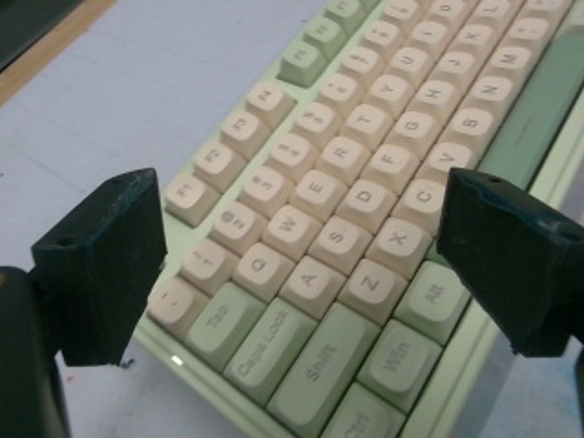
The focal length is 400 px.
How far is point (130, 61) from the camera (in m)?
0.30
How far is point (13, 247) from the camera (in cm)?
23.0
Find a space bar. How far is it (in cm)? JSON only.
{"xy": [521, 143], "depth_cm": 14.2}
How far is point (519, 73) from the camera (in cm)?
15.9
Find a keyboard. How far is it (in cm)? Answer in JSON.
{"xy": [314, 320], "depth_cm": 13.3}
